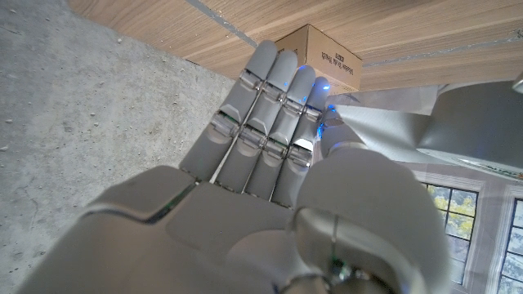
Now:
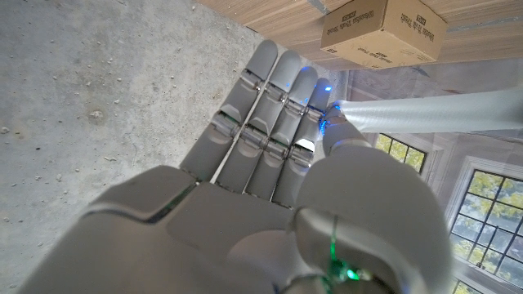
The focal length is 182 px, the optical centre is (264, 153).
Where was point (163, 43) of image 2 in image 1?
[79, 77]
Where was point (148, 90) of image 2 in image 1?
[56, 131]
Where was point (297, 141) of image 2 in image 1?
moved
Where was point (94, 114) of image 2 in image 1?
out of view
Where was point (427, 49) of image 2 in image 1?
[349, 81]
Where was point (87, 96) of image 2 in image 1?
out of view
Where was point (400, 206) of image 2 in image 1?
on the gripper
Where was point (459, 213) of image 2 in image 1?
hidden
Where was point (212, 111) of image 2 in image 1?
[150, 147]
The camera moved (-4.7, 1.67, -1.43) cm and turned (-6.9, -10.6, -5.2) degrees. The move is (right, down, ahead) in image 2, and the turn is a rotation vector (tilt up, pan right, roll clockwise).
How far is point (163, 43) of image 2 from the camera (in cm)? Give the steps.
In image 1: (79, 77)
Lens distortion: small, but non-square pixels can throw off triangulation
Depth by eye ≈ 38.8 cm
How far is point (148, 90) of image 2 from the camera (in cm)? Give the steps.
In image 1: (56, 131)
Lens distortion: small
Without the rotation = (56, 131) rotated by (6.9, 10.6, 5.2) degrees = (120, 99)
Shift in x = 120 - 148 = -28 px
Pixels from centre = 120 - 264 = -144 px
Depth = (focal length * move right - pixels from centre * move ahead) / shift = (182 * (-4.7) - (-144) * (-1.43)) / (-28) = (-855.4 - 205.92) / (-28) = -1061.32 / (-28) = 37.9 cm
